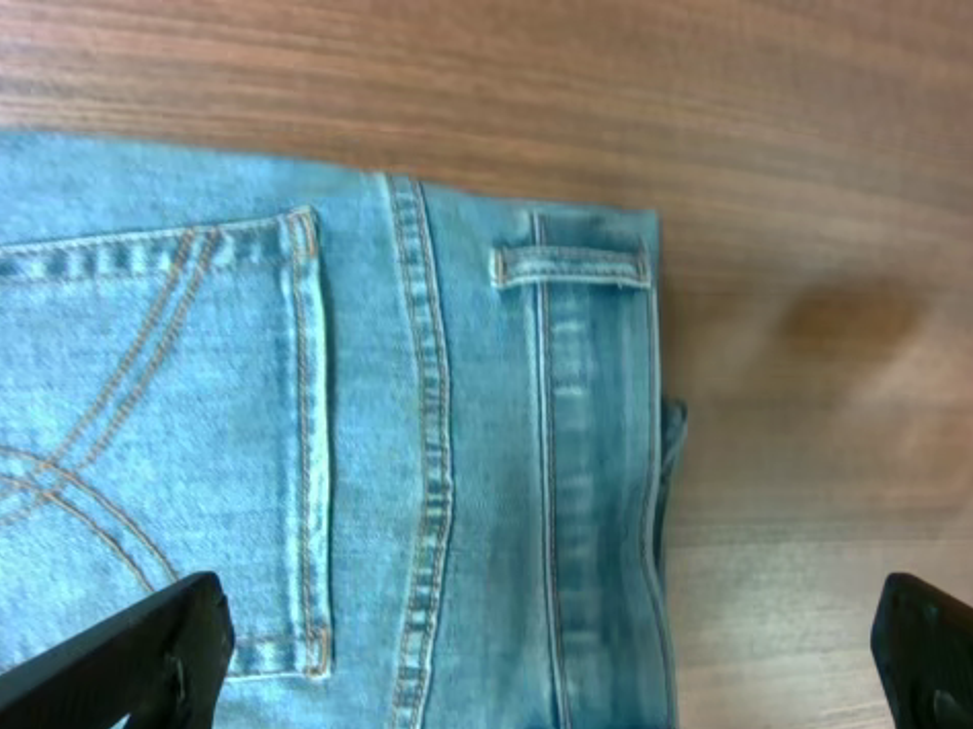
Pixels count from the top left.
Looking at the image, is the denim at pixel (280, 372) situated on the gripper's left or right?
left

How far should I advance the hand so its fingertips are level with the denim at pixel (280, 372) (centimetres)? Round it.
14

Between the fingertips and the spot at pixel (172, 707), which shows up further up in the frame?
the fingertips

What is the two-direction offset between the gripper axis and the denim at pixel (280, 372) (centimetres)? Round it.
10 left and 3 down

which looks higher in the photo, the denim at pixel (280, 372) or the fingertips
the denim at pixel (280, 372)

